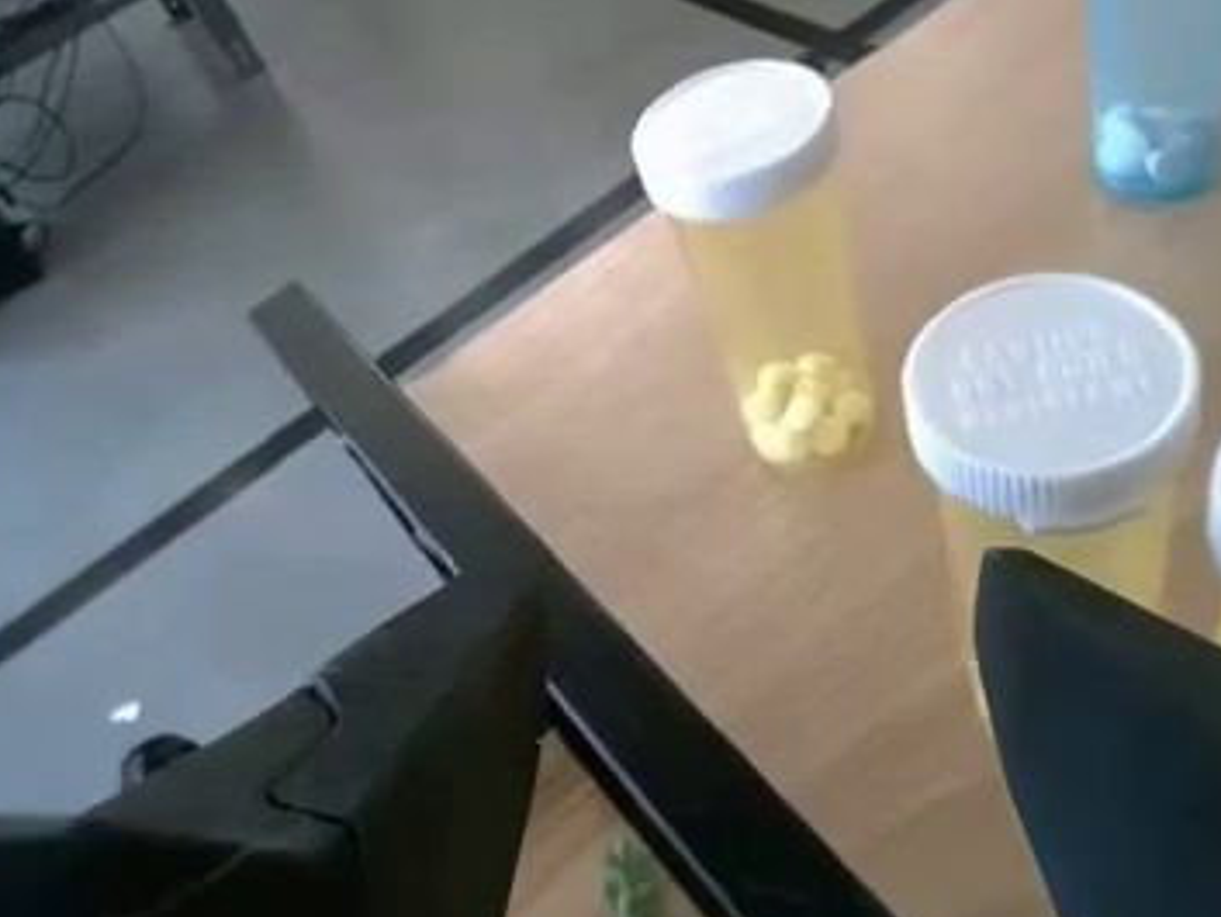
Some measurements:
The yellow medicine bottle near x=731, y=143 and the white cap near x=1056, y=361 differ in depth, and the closer of them is the white cap.
The white cap near x=1056, y=361 is roughly 0.027 meters across.
